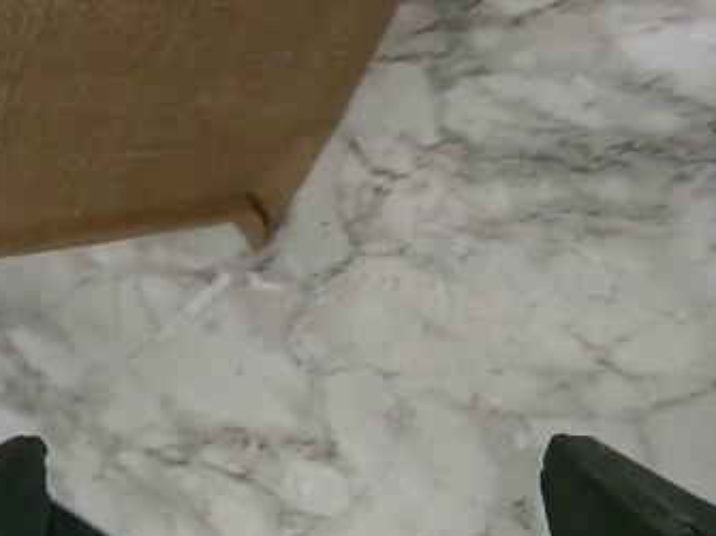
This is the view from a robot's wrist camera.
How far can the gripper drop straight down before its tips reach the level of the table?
6.4 in
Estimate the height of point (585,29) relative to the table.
0.0 in
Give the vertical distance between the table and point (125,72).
4.2 in
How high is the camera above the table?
10.7 in
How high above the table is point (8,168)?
5.2 in
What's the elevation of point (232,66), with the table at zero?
2.7 in
